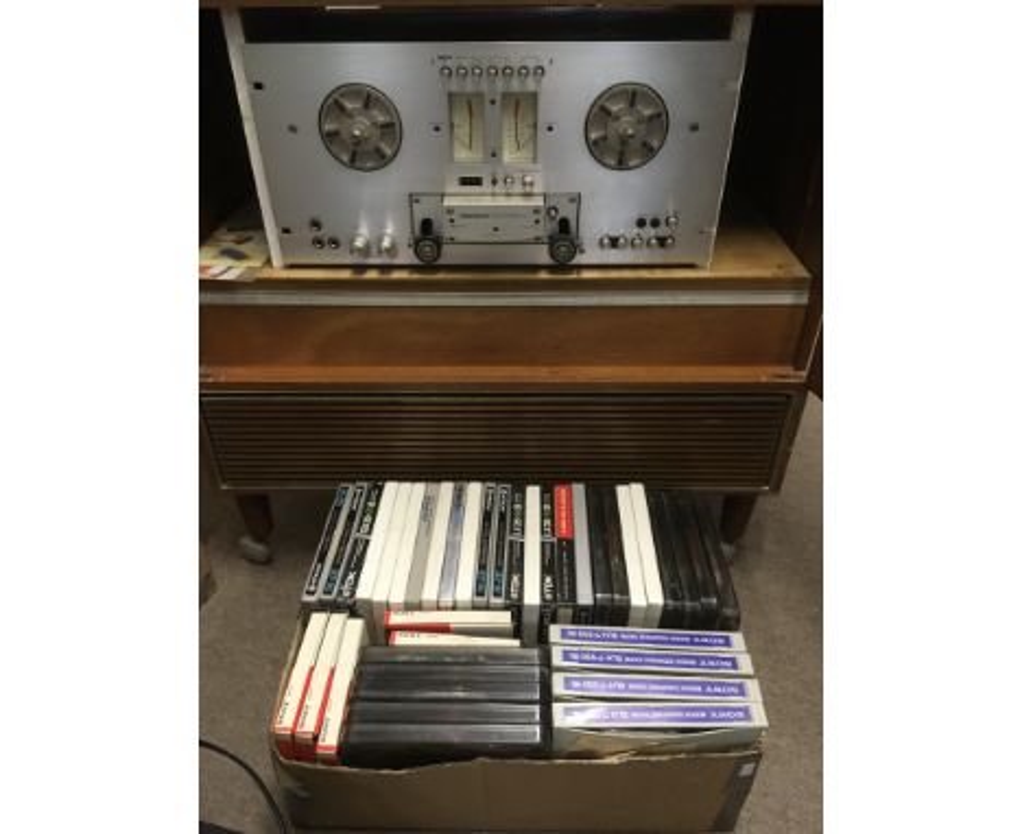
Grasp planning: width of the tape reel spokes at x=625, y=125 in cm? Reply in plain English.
The tape reel spokes at x=625, y=125: about 8.5 cm.
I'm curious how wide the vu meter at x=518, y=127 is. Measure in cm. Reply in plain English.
The vu meter at x=518, y=127: about 3.4 cm.
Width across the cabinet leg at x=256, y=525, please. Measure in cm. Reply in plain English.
Close to 3.4 cm.
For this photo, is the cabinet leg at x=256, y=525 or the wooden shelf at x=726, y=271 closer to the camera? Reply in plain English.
It's the wooden shelf.
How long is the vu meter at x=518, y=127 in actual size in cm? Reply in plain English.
My estimate is 6.7 cm.
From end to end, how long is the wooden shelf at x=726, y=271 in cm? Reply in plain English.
I'd guess 62.2 cm.
